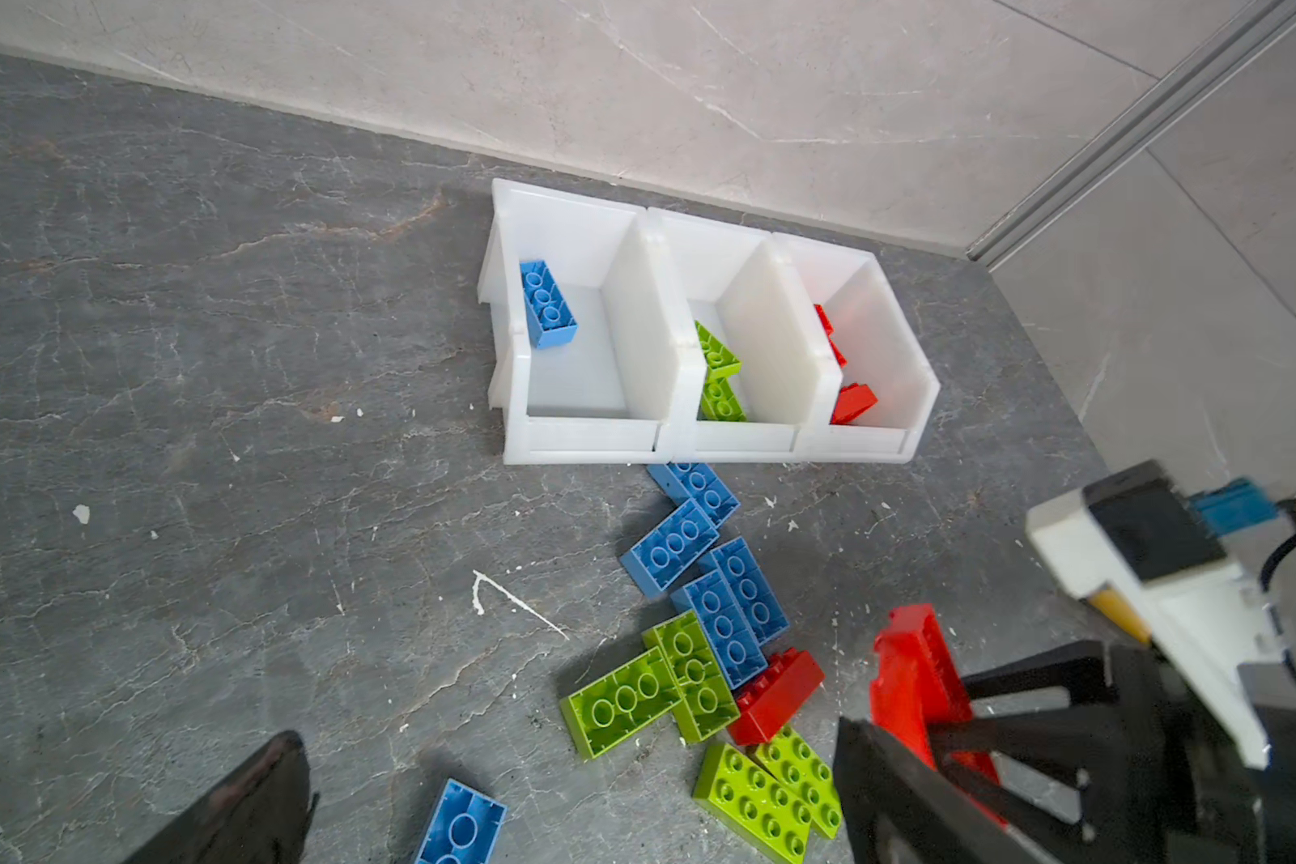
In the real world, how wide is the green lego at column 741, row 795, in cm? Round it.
4

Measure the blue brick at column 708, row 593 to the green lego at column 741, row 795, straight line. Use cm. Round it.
11

